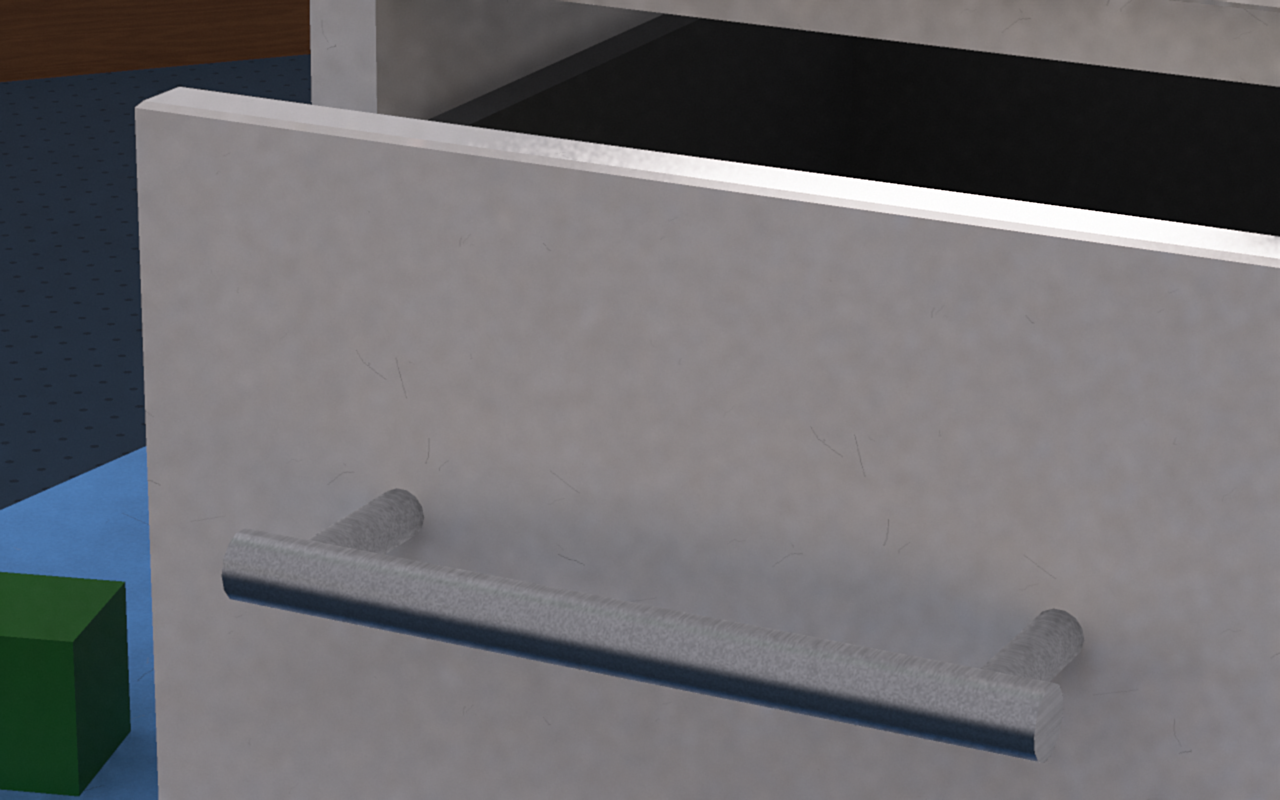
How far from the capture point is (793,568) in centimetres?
56.2

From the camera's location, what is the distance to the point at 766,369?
555mm

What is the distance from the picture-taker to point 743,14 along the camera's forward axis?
63.6 centimetres

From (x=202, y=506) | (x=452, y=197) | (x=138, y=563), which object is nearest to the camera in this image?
(x=452, y=197)

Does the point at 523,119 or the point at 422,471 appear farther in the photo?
the point at 523,119

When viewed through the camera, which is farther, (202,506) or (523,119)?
(523,119)

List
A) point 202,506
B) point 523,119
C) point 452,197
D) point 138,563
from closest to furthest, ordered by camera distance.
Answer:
point 452,197 → point 202,506 → point 523,119 → point 138,563

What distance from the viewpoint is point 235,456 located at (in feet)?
1.97

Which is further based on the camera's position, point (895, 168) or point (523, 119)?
point (895, 168)

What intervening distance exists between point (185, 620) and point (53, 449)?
7.664 ft

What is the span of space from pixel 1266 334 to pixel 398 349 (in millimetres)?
137

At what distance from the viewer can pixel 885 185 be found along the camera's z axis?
549mm

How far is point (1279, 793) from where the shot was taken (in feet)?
1.76

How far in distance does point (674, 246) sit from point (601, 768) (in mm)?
85

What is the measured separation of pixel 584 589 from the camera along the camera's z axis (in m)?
0.58

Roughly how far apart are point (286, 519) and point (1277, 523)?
0.16m

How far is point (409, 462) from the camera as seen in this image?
58.7 cm

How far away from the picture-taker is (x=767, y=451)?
558 millimetres

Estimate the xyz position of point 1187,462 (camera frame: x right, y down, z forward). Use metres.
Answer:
(0.075, 0.009, 0.529)

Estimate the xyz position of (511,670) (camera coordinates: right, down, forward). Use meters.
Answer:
(-0.020, 0.041, 0.590)

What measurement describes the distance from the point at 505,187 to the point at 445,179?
10 mm

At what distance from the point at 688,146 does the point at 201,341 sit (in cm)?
17.6

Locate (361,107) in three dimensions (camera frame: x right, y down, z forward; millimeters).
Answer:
(-49, -51, 674)
